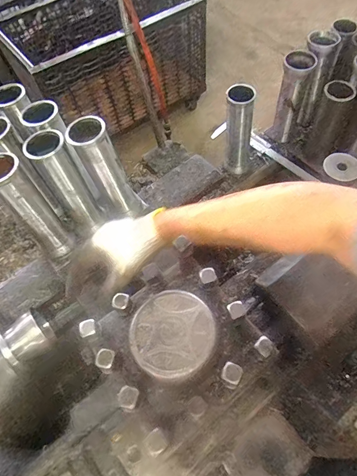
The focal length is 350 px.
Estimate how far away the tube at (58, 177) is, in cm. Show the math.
Endpoints: (34, 133), (98, 227)
True span ≈ 16.8 cm
Span in the image = sqrt((98 - 34)^2 + (227 - 133)^2) = 114 px
Distance = focal length * true span / span in the image = 350 * 16.8 / 114 = 51.6 cm
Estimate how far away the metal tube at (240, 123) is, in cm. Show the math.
Endpoints: (241, 83), (239, 175)
True span ≈ 18.3 cm
Span in the image = sqrt((241 - 239)^2 + (175 - 83)^2) = 92 px
Distance = focal length * true span / span in the image = 350 * 18.3 / 92 = 69.6 cm
